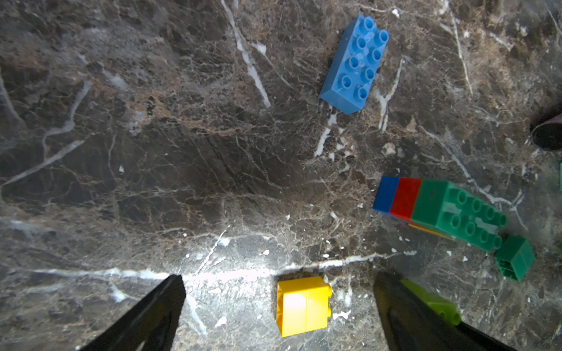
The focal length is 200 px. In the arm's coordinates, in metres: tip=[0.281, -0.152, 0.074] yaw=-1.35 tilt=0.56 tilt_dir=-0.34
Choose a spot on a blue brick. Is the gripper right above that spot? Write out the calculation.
Blue brick: pixel (354, 63)
Where the gripper would land: (251, 239)
Error right in the picture ≈ 0.076 m
Error up in the picture ≈ 0.128 m
Picture right, in the arm's axes = (cos(yaw), sin(yaw)) = (cos(-1.35), sin(-1.35)) = (0.219, -0.976)
Picture up, in the arm's axes = (-sin(yaw), cos(yaw)) = (0.976, 0.219)
Move = error right × picture right + error up × picture up = 0.076 × (0.219, -0.976) + 0.128 × (0.976, 0.219) = (0.142, -0.046) m
Target = tip + move = (0.281, -0.152) + (0.142, -0.046) = (0.423, -0.198) m
Length of the move = √(0.142² + (-0.046)²) = 0.149 m
Lined up (within 0.02 m)? 0.149 ≥ 0.02, so no
